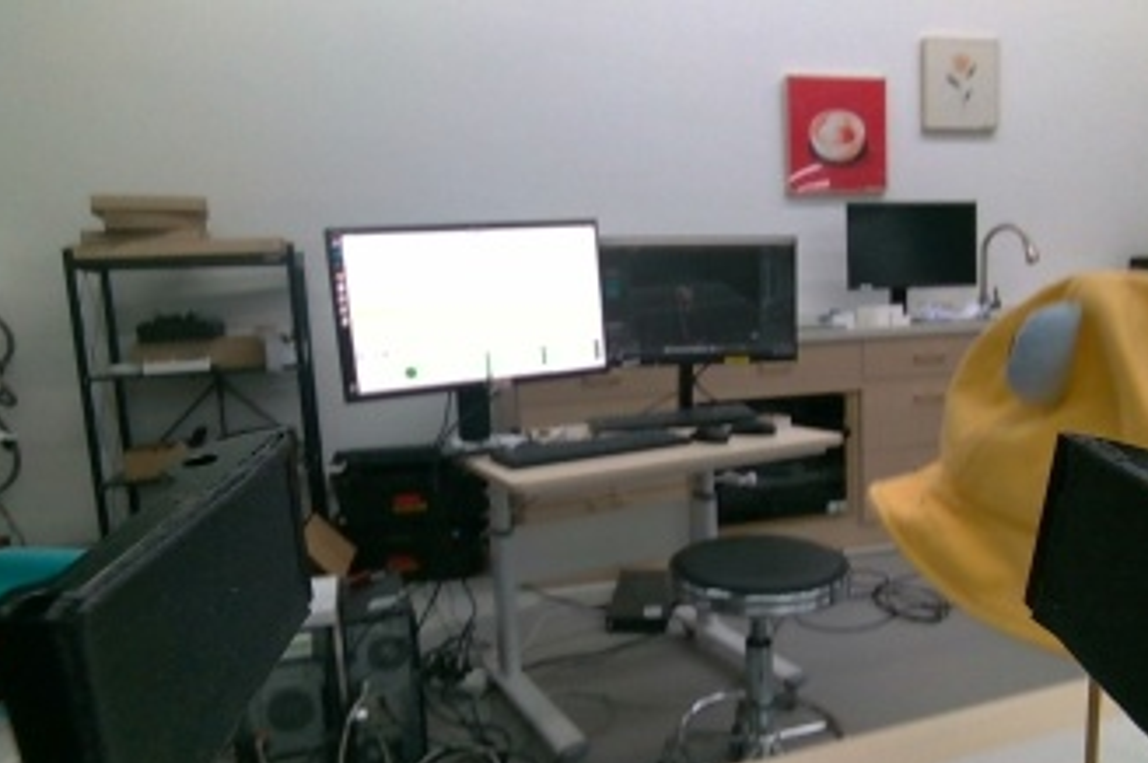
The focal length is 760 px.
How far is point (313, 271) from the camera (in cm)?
290.8
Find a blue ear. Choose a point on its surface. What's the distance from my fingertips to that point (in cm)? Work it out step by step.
Where the fingertips would meet: at (656, 469), depth ≈ 11.4 cm
Blue ear: at (1041, 351), depth ≈ 31.2 cm
Ahead = object depth - fingertip depth = 31.2 - 11.4 = 19.8 cm
Right of the fingertips ≈ 17.5 cm
Down from the fingertips ≈ -3.5 cm
Total distance = sqrt(ahead^2 + right^2 + down^2) = sqrt(19.8^2 + 17.5^2 + (-3.5)^2) = 26.7 cm
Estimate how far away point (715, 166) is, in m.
3.23
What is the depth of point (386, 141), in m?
2.91
